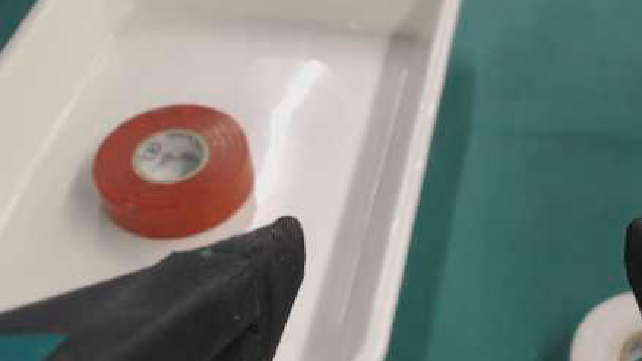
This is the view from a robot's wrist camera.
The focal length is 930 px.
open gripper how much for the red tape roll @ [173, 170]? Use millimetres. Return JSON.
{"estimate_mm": 71}

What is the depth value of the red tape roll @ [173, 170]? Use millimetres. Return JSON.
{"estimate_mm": 448}

